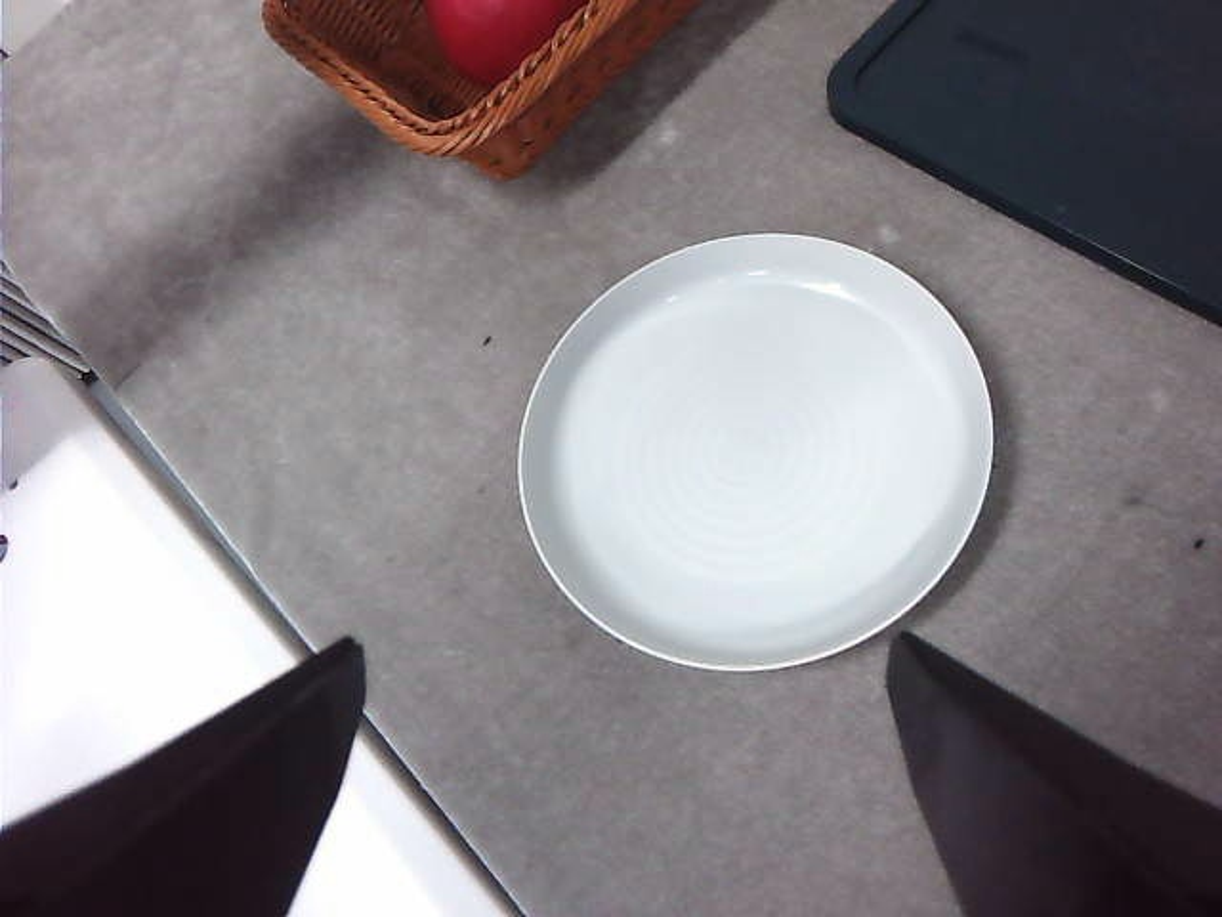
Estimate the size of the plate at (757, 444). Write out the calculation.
Actual span ≈ 18.4 cm
Edges: (520, 452), (991, 452)
Apparent span = 991 − 520 = 471 px
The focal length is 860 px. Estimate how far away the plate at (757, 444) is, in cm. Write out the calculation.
Distance = focal length × actual span / apparent span = 860 × 18.4 / 471 = 33.6 cm
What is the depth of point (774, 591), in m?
0.327
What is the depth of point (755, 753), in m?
0.310
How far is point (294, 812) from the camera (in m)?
0.102
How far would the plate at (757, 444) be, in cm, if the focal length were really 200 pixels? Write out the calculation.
Distance = focal length × actual span / apparent span = 200 × 18.4 / 471 = 7.8 cm
